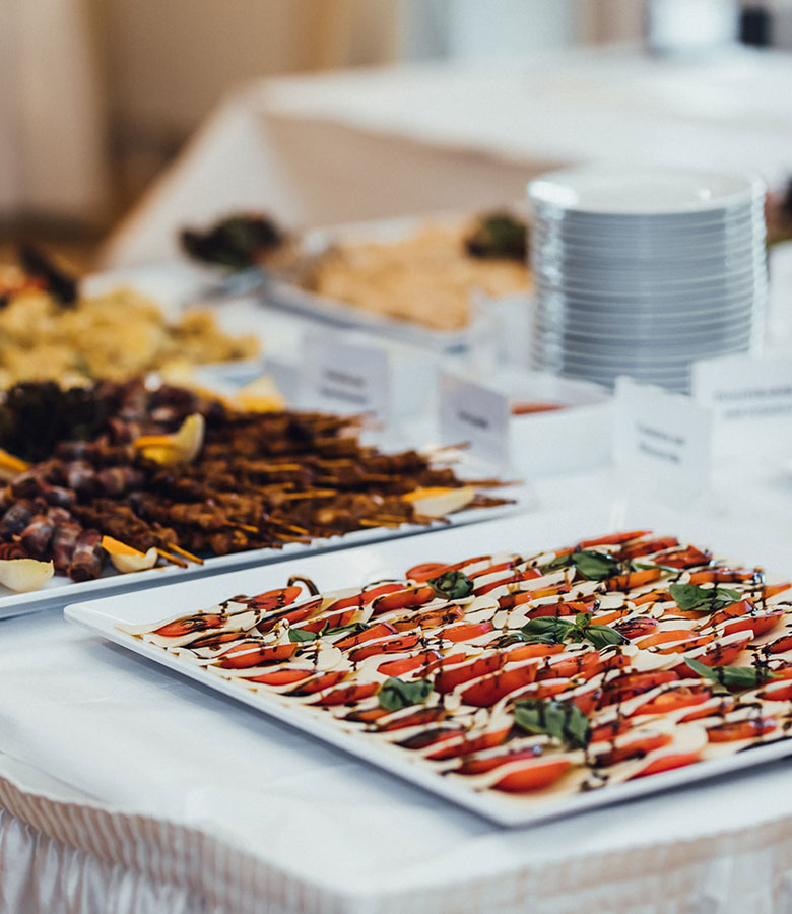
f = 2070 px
Which is nearer in depth, the tomato slice at (472, 745) or the white serving tray at (372, 318)? Answer in a sentence.
Looking at the tomato slice at (472, 745) and the white serving tray at (372, 318), the camera sits closer to the tomato slice.
From where this photo was taken, how far away is the lemon wedge at (175, 443)? Report lengths in metres. Answer in a sentence.
The depth of the lemon wedge at (175, 443) is 1.69 meters.
Could you tell me the width of the printed label card at (662, 442)? Report lengths in metres. Answer in a sentence.
Side to side, the width of the printed label card at (662, 442) is about 0.09 meters.
Can you measure the printed label card at (662, 442) to the lemon wedge at (175, 443)? Report lengths in metres. Answer in a sentence.
The real-world distance between the printed label card at (662, 442) and the lemon wedge at (175, 443) is approximately 0.40 meters.
